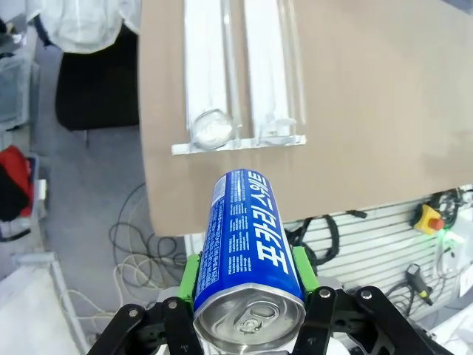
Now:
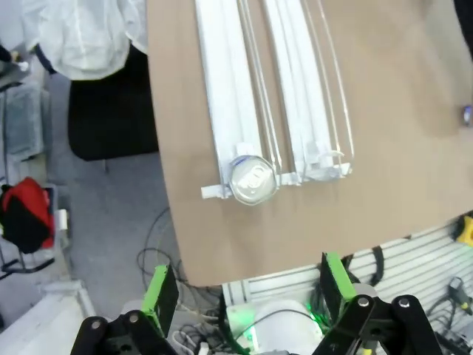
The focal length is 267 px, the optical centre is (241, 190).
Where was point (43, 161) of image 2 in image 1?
[27, 132]
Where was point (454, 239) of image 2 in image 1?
[412, 226]
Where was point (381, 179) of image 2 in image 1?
[334, 152]
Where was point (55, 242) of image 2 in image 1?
[32, 211]
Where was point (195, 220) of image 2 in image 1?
[164, 173]
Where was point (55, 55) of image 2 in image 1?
[52, 26]
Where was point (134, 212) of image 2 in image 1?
[109, 186]
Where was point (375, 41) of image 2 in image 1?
[340, 33]
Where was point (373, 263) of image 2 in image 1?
[328, 238]
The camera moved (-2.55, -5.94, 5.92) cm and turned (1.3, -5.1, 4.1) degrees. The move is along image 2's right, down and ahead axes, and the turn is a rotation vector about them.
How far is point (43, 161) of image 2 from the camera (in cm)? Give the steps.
Match in image 1: (27, 132)
Lens distortion: too large to triangulate
Depth ≈ 122.4 cm
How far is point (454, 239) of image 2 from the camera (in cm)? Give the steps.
Match in image 1: (412, 226)
Lens distortion: too large to triangulate
Depth ≈ 61.8 cm
